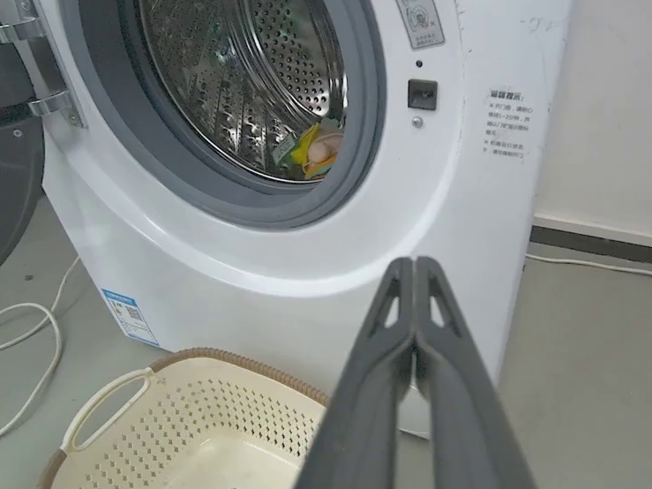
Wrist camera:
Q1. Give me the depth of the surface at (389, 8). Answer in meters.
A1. 0.304 m

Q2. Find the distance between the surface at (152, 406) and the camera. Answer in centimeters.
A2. 58.3 cm

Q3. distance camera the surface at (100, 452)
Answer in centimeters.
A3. 53.5 cm

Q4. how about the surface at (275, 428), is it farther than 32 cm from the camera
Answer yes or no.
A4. yes

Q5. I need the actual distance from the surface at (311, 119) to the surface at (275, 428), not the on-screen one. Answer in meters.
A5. 0.517 m

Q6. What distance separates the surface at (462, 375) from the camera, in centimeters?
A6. 7.3 cm

